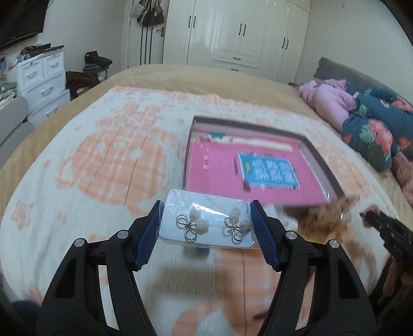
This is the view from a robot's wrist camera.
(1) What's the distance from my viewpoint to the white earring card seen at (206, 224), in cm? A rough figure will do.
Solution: 10 cm.
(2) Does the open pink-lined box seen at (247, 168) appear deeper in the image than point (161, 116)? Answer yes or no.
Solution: No.
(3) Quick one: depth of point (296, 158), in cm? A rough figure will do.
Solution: 35 cm.
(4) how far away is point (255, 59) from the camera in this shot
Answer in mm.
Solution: 2161 mm.
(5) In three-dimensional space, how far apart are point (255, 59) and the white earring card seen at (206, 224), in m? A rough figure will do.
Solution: 2.86 m.
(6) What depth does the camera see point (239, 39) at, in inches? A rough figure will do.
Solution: 76 in.
